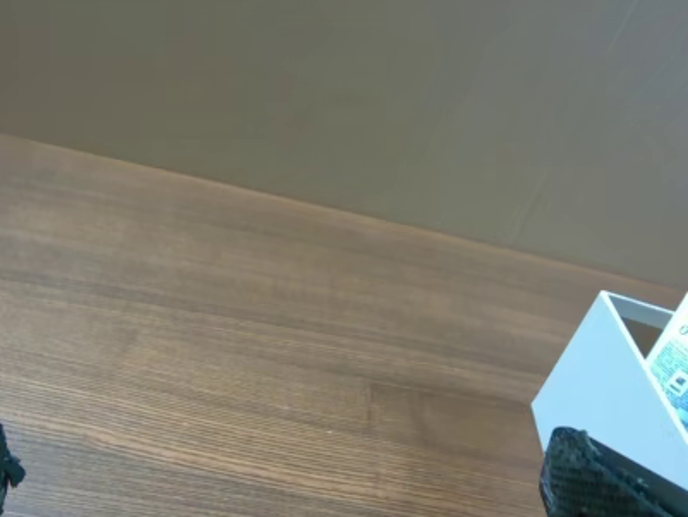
Estimate the distance between the camera and the spot at (x=350, y=243). Use millimetres. Roughly is fine.
Approximately 576 mm.

Tell me the distance from the camera to the spot at (x=144, y=315). Use millimetres. Roughly is fine.
Approximately 384 mm.

From the camera's point of view, is the spot at (x=100, y=292) or the spot at (x=88, y=488) farther away?
The spot at (x=100, y=292).

